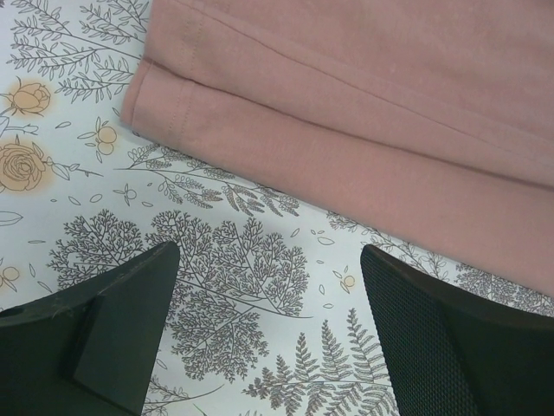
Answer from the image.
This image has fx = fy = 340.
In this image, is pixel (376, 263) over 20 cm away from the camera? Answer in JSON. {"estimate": false}
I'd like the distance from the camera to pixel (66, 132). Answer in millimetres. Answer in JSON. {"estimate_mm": 192}
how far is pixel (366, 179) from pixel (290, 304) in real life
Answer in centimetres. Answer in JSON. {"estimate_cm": 9.4}
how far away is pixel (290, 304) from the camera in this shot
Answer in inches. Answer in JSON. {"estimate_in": 8.6}
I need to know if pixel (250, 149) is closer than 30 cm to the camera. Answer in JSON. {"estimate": true}
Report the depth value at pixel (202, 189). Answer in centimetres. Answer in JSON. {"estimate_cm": 20.6}
